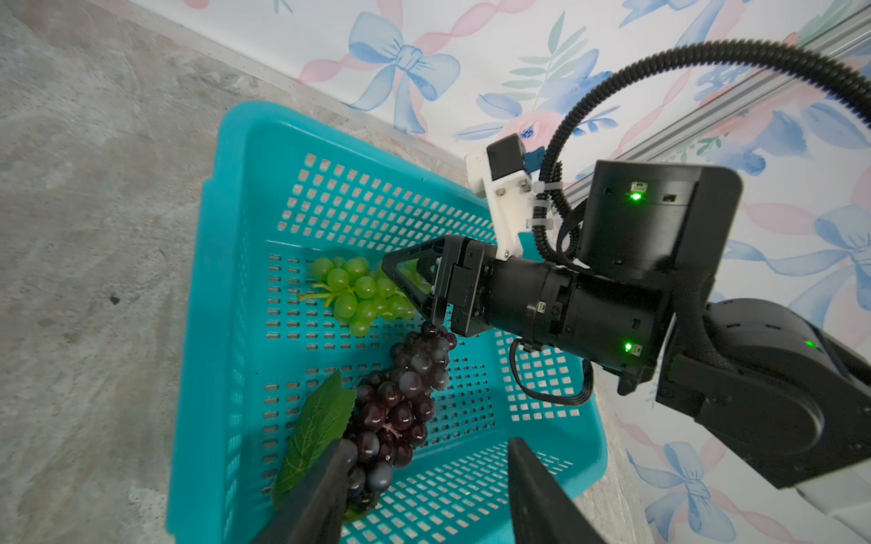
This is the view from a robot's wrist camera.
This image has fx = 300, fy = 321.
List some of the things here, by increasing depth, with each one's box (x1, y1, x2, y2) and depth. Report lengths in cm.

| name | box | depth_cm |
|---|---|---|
| green leaf | [272, 370, 356, 503] | 20.6 |
| teal plastic basket | [167, 103, 607, 544] | 22.6 |
| dark purple grape bunch | [344, 323, 458, 512] | 23.5 |

